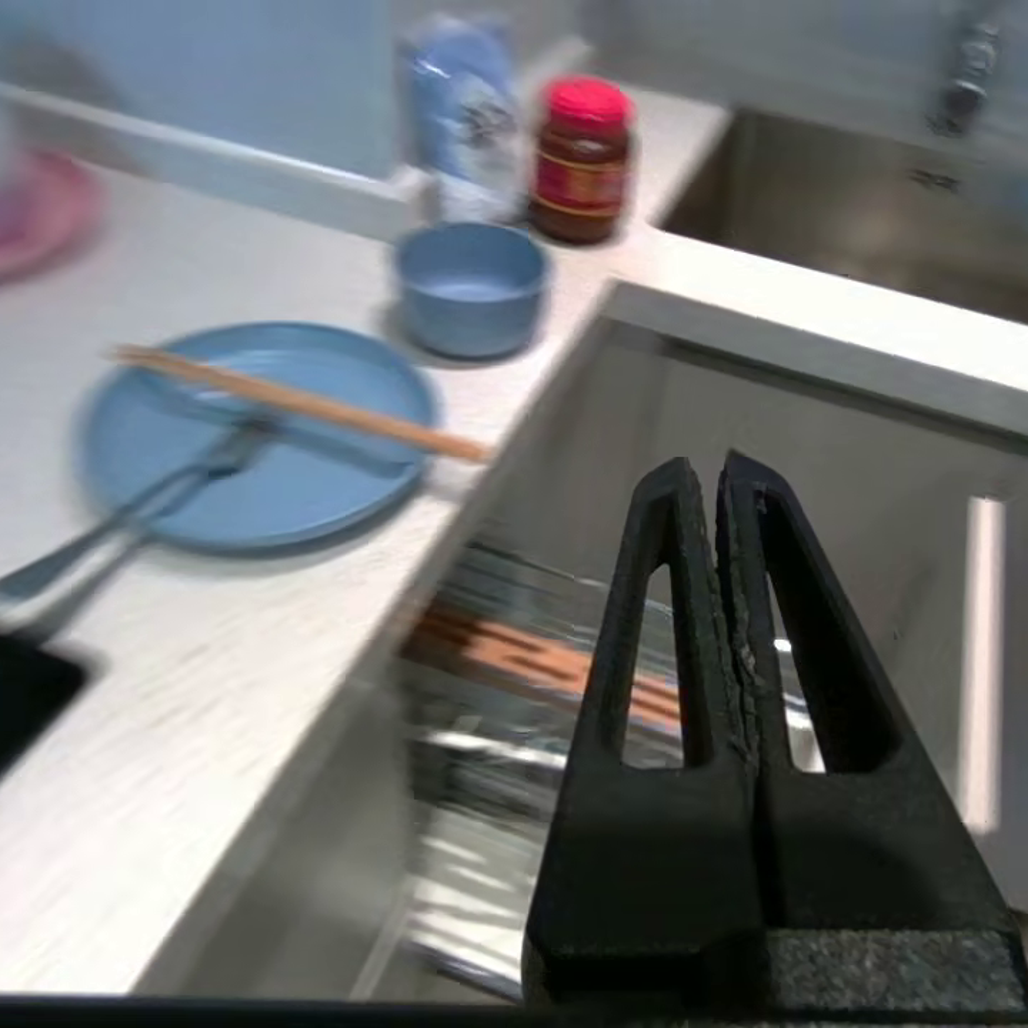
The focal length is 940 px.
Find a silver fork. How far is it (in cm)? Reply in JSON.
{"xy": [236, 447], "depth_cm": 55.2}
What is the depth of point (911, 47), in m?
1.136
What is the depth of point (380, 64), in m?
0.676
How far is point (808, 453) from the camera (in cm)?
81.1
